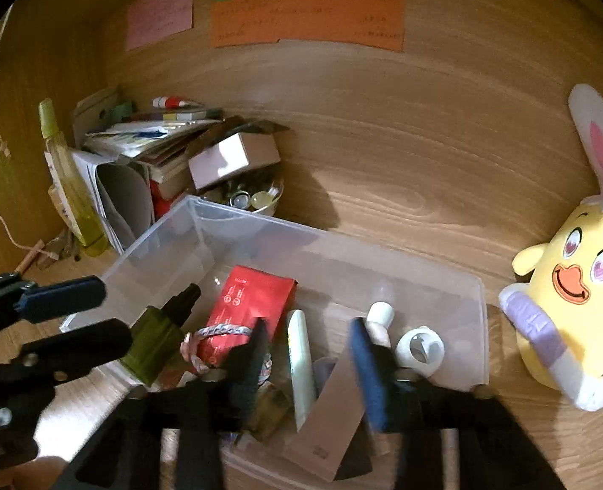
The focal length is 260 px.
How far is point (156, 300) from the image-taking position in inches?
7.74

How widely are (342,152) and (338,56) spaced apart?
0.333 feet

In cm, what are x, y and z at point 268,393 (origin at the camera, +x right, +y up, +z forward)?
(-2.2, -9.4, 14.6)

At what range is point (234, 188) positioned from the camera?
0.26 metres

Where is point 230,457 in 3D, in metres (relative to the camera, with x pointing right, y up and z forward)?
(-0.049, -0.141, 0.127)

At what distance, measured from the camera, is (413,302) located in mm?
190

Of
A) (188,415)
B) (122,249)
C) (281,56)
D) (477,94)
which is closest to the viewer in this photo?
(188,415)

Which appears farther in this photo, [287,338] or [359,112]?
[359,112]

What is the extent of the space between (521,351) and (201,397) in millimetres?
252

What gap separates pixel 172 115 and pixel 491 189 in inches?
13.74

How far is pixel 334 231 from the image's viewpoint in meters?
0.31

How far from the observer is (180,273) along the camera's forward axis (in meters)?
0.22

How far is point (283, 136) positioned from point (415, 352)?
0.807 ft

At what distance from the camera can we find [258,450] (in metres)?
0.13

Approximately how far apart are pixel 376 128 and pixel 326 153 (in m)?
0.06

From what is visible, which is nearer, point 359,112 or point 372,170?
point 359,112

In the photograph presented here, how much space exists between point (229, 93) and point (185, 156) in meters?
0.09

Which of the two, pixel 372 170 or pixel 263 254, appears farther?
pixel 372 170

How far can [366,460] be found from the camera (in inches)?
4.29

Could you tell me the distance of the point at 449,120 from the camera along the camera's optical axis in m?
0.19

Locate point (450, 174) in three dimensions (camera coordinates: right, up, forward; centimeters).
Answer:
(14.4, 7.0, 21.8)

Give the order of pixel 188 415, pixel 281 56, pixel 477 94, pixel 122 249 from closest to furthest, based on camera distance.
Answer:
pixel 188 415
pixel 477 94
pixel 281 56
pixel 122 249

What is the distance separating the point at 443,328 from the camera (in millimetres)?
188
